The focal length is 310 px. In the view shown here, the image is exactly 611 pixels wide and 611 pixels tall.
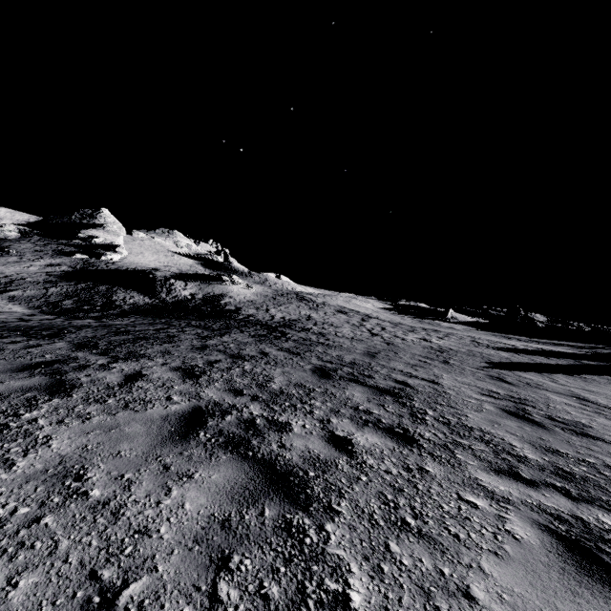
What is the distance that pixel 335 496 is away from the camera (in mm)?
2674

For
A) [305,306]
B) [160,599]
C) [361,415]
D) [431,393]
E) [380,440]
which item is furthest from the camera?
[305,306]

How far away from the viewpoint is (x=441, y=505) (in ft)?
8.91

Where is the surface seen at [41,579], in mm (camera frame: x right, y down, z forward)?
(-1461, 1514, 1691)

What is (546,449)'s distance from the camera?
4.38 m

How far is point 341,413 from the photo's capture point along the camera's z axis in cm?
490

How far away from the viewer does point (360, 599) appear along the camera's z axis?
174 centimetres

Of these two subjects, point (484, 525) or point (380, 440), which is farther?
point (380, 440)

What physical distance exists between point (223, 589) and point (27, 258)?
184 feet

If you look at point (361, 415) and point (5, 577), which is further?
point (361, 415)

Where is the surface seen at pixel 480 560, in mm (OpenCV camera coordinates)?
(1206, 1758, 2104)

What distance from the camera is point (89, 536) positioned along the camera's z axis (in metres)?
2.01

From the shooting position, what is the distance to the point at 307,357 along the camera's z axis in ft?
31.0

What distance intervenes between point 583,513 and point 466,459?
43.2 inches

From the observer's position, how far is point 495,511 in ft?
9.00

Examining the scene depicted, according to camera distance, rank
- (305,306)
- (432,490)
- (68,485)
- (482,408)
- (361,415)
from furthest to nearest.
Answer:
(305,306) > (482,408) > (361,415) > (432,490) > (68,485)

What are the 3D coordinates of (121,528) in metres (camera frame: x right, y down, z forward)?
(-1.26, 1.53, 2.10)

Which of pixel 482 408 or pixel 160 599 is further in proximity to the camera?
pixel 482 408

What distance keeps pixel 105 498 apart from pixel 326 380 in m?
4.97

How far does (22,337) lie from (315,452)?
10.0 meters

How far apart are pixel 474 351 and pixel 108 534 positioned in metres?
17.5

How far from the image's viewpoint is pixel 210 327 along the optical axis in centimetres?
1538

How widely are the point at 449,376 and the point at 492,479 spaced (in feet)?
19.7
